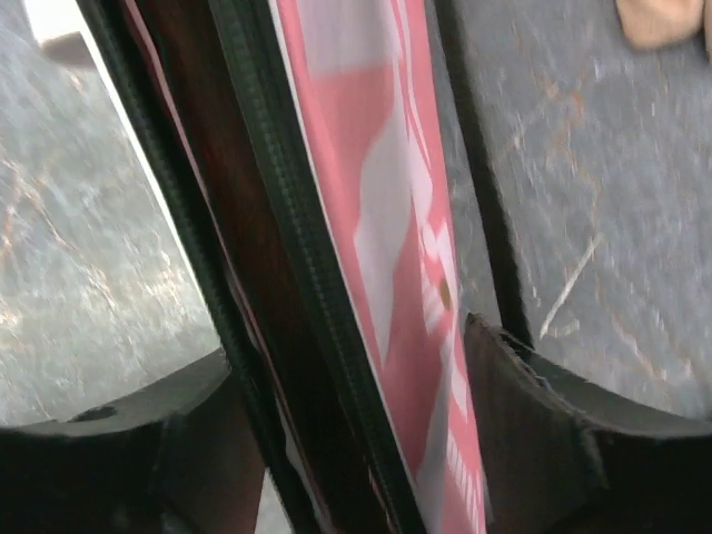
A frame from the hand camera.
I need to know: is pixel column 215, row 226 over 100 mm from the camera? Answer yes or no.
No.
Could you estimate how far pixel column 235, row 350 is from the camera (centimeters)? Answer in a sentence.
Relative to the camera, pixel column 235, row 350 sits at a depth of 8.8 cm.
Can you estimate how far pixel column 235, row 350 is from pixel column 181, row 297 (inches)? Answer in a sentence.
Going straight from pixel column 181, row 297 to pixel column 235, row 350 covers 8.3 in.
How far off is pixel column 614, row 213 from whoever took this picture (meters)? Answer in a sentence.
From where the picture was taken, pixel column 614, row 213 is about 0.273 m away.
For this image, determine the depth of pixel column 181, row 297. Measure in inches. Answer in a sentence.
Pixel column 181, row 297 has a depth from the camera of 11.1 in.
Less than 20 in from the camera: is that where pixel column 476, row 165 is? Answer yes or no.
Yes.
